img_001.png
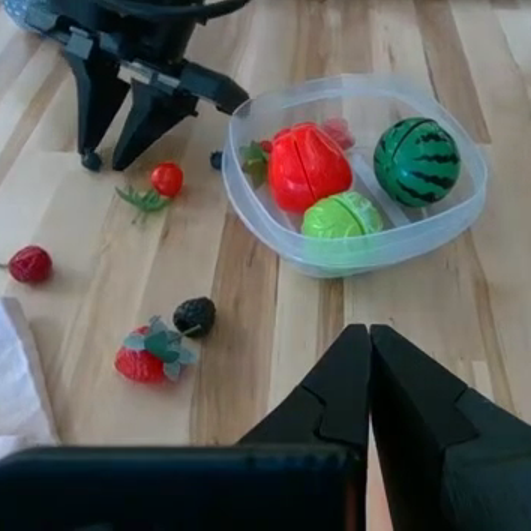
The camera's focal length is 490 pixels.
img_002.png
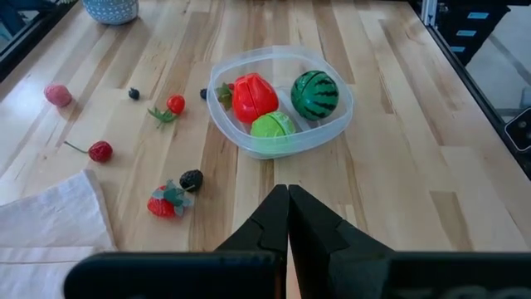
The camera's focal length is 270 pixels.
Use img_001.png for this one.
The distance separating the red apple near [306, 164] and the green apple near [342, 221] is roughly 5.5 cm.
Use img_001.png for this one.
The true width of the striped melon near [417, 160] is 6.1 cm.
